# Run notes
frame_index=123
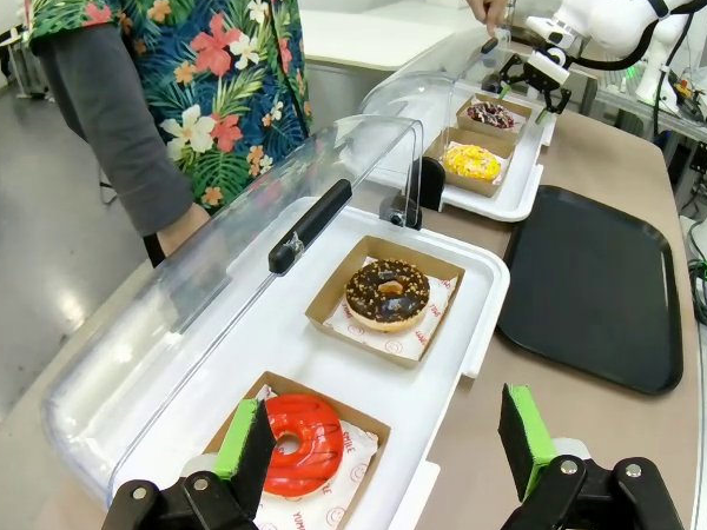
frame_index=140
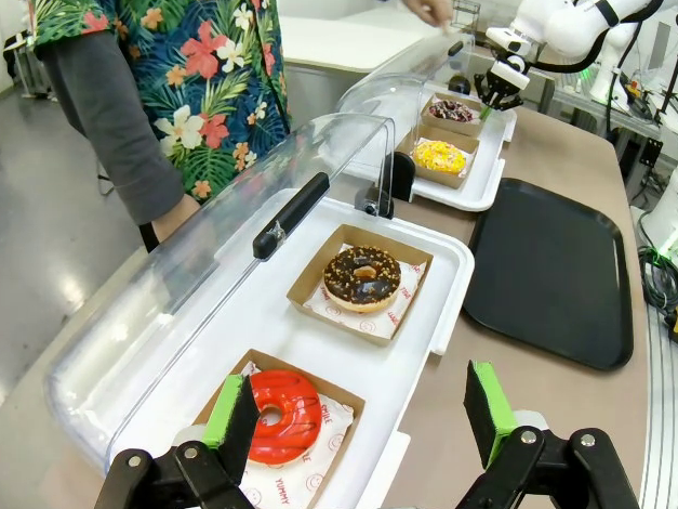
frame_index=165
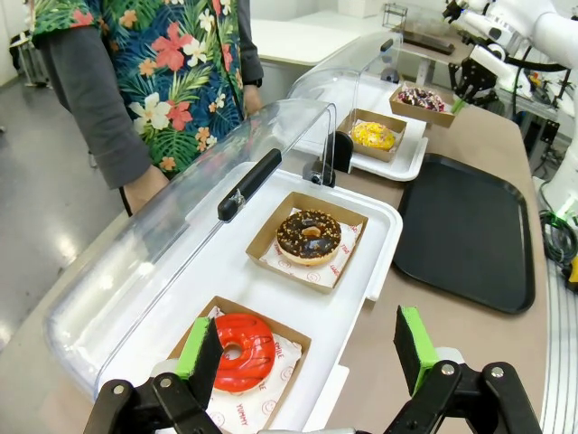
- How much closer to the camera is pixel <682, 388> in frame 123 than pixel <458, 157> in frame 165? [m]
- 0.281 m
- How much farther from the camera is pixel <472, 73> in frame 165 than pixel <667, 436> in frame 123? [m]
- 0.154 m
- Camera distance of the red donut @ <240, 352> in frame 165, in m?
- 0.340 m
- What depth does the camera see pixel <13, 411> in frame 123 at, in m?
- 1.081 m
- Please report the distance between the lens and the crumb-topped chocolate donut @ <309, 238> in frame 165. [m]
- 0.461 m
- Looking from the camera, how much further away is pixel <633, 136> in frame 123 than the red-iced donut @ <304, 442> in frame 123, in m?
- 0.518 m
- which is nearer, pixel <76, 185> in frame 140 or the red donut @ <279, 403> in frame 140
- the red donut @ <279, 403> in frame 140
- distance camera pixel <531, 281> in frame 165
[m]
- 0.431 m
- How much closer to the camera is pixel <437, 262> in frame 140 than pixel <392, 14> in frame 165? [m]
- 1.366 m
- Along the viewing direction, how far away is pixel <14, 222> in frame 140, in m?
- 1.838 m
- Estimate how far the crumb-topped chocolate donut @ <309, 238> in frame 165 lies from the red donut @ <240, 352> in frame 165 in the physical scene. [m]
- 0.189 m
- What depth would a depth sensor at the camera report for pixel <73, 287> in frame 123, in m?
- 1.593 m
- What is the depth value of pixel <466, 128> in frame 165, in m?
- 0.772 m
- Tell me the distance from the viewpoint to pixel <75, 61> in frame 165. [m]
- 0.348 m
